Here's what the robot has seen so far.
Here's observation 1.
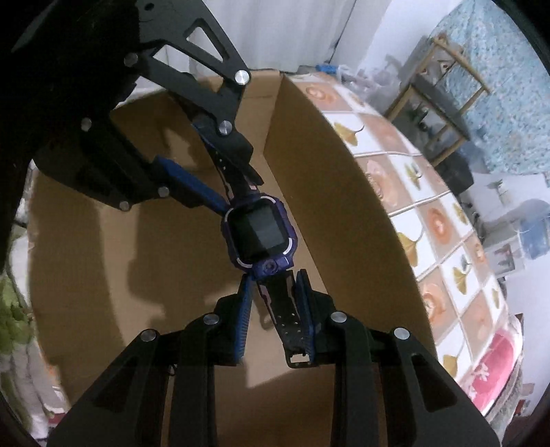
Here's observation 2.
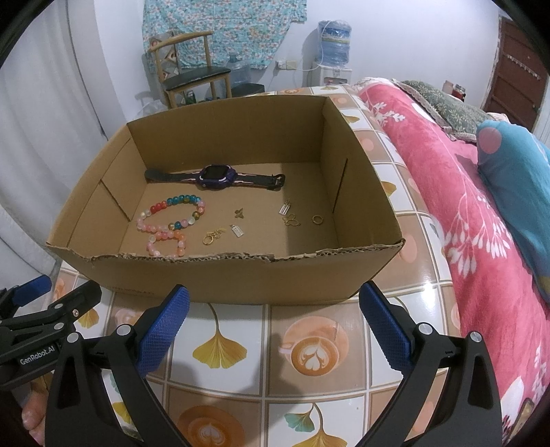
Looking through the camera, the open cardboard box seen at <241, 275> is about 12.8 cm away.
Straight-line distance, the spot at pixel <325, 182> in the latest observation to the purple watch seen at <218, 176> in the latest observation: 15.1 cm.
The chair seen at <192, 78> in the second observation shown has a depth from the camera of 96.2 cm.
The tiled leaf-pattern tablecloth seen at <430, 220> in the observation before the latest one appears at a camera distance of 28.5 cm.
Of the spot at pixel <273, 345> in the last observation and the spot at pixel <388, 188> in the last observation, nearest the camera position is the spot at pixel <273, 345> in the last observation.
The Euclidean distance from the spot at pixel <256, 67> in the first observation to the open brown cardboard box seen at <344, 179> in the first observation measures 132.0 cm.
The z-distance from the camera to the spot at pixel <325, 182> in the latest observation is 29.0 cm.
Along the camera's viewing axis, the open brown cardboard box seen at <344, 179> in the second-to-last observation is 14.1 cm out.
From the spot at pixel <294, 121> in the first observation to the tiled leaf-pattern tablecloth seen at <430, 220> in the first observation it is 28.4 cm.
